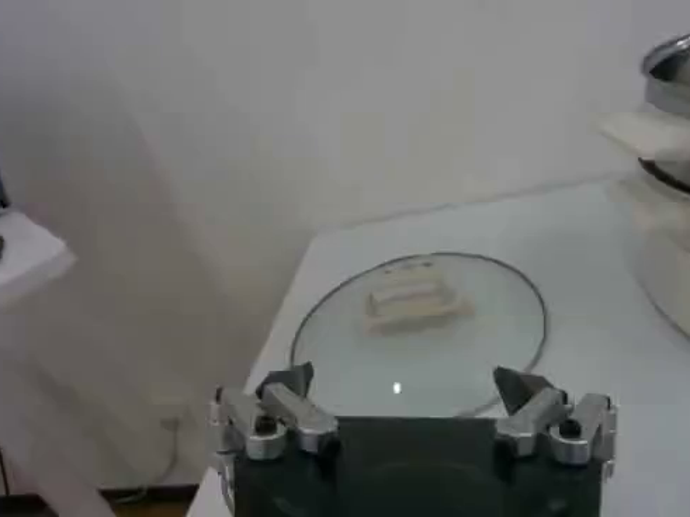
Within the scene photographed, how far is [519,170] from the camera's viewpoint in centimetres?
68.2

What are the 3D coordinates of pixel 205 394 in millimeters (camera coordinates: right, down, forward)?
(-328, 323, 1130)

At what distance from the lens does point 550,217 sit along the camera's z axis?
2.038 feet

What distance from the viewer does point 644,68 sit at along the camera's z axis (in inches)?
13.97

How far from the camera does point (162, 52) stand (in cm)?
70.7

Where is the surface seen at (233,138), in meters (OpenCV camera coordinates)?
(-0.176, -0.192, 0.758)

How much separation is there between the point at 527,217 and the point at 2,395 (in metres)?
1.076

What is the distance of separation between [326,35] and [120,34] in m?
0.313

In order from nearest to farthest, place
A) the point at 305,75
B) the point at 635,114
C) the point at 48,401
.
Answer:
the point at 635,114 < the point at 305,75 < the point at 48,401

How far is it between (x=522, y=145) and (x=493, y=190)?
8.0 cm

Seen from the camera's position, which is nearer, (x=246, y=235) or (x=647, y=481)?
(x=647, y=481)

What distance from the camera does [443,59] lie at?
0.625 metres

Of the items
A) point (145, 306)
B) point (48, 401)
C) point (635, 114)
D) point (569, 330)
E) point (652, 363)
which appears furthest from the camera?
point (48, 401)

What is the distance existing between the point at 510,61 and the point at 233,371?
0.838 metres

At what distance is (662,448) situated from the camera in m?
0.316

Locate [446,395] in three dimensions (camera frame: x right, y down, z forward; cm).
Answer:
(9.4, 12.7, 42.2)

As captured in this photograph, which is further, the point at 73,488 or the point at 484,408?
the point at 73,488

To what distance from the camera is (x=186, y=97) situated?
737mm

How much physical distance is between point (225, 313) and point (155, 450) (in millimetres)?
598

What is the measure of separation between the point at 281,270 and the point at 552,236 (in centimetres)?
49.1

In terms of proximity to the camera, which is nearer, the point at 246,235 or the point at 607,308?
the point at 607,308

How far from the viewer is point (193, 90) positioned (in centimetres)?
72.9

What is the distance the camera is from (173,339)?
41.21 inches
